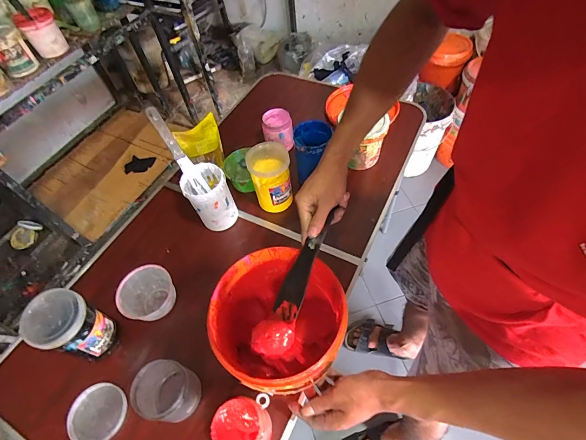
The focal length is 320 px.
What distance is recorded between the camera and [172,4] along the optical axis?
1397 mm

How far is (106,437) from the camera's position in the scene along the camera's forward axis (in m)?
0.573

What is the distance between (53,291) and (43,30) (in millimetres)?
1070

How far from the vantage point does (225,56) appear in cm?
222.1

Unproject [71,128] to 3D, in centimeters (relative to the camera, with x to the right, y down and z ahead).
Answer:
(-137.4, -57.0, 199.1)

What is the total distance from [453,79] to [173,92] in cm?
162.5

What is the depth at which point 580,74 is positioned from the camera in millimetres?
228

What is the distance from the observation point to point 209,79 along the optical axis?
5.117 ft

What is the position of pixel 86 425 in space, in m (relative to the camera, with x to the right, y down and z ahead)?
(-0.372, 0.369, 0.577)

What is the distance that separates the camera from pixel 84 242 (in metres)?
1.495

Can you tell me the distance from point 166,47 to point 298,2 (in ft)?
2.738

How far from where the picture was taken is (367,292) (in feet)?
4.630

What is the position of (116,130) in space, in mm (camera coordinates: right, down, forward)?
(-1082, -546, 1966)

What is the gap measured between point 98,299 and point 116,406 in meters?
0.262

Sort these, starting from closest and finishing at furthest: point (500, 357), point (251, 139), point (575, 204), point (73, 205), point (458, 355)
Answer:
point (575, 204) → point (500, 357) → point (458, 355) → point (251, 139) → point (73, 205)

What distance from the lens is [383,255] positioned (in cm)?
151.1

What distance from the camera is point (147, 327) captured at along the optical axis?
0.678m

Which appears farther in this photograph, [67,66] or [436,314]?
[67,66]

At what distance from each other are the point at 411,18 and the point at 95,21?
4.531ft

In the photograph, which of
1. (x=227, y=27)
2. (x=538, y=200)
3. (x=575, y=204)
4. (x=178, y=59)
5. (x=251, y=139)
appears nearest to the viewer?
(x=575, y=204)

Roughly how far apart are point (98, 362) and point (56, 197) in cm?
141.3

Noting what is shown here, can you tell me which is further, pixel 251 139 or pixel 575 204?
pixel 251 139
